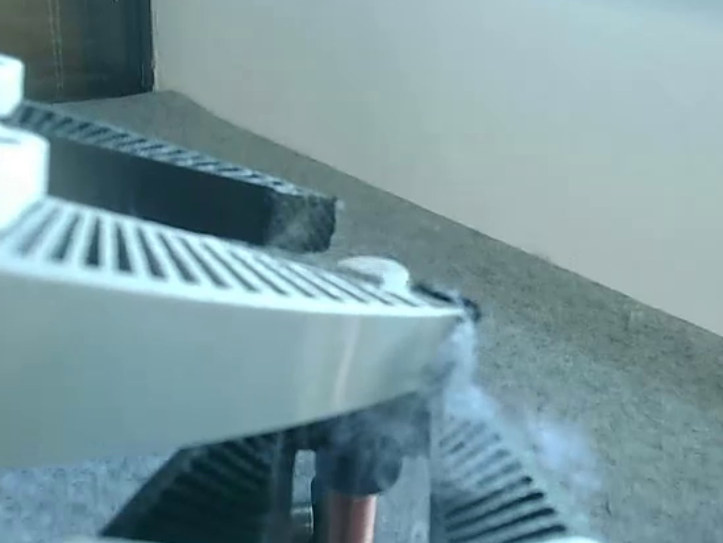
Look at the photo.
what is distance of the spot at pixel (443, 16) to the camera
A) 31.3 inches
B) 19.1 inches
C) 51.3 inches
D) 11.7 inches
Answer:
B
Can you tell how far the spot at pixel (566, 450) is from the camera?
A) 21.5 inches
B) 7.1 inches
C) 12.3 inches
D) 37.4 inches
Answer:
C
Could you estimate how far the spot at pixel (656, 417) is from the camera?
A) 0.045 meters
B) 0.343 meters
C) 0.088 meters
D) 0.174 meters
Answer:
B
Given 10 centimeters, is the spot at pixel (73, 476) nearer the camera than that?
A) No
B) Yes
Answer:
A
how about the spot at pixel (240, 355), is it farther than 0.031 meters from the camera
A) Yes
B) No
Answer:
A
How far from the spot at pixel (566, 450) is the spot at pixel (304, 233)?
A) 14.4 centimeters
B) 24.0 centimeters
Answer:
B
